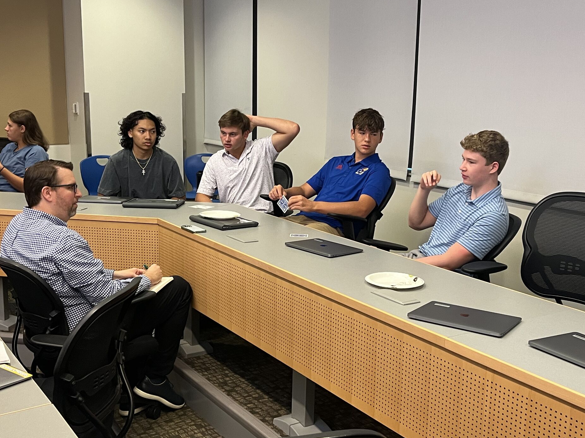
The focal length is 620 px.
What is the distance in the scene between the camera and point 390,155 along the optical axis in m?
4.18

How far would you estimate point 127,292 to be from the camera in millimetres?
1783

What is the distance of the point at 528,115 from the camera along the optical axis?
10.7 feet

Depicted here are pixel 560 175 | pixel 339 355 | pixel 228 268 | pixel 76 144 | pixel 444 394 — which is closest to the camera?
pixel 444 394

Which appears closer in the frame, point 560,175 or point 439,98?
point 560,175

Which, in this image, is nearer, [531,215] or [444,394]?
[444,394]

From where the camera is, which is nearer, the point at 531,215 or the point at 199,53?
the point at 531,215

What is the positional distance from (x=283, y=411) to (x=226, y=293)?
567 mm

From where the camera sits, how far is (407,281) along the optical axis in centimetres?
202

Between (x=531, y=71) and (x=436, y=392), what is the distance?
2181 millimetres

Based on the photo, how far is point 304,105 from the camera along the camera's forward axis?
4.87 meters

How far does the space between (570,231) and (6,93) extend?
4.96m

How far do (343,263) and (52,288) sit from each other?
1048mm

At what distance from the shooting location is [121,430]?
2.15m

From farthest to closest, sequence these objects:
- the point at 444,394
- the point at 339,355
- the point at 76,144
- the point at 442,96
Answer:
the point at 76,144
the point at 442,96
the point at 339,355
the point at 444,394

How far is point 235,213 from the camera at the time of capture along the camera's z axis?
3.06 metres

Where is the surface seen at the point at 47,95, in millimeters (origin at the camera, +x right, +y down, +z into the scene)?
(-2290, -1158, 5745)

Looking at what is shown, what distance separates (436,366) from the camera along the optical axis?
5.36ft

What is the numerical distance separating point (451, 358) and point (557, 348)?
25 centimetres

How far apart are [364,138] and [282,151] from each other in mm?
1769

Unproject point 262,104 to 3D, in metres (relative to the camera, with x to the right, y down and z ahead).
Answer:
(-0.26, -1.00, 5.36)

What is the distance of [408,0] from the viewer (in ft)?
12.8

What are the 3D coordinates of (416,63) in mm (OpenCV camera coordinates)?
(776, -978, 3889)
